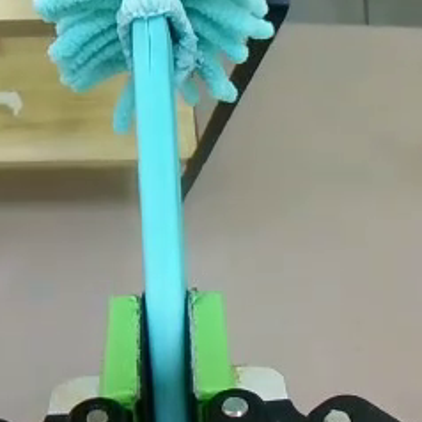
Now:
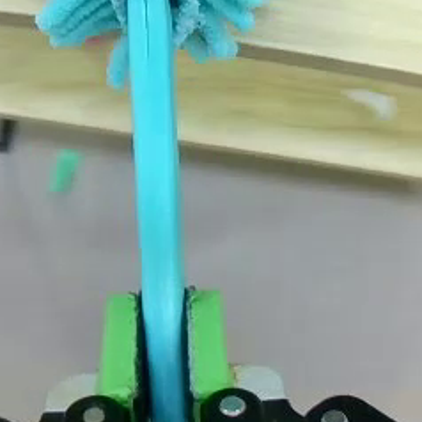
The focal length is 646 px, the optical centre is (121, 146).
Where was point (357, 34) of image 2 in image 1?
out of view
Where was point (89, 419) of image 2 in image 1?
on the gripper
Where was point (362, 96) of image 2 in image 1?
out of view
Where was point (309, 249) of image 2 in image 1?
[32, 266]
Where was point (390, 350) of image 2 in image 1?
hidden
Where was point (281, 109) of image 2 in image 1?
out of view
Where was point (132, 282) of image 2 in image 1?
out of view
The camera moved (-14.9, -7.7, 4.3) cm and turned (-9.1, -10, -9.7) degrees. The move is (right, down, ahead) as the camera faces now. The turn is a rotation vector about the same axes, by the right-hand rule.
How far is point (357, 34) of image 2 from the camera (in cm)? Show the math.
In image 1: out of view, so can't triangulate
Estimated depth ≈ 20.9 cm
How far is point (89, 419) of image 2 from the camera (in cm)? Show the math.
In image 1: it moves with the camera, so can't triangulate
Estimated depth ≈ 10.5 cm
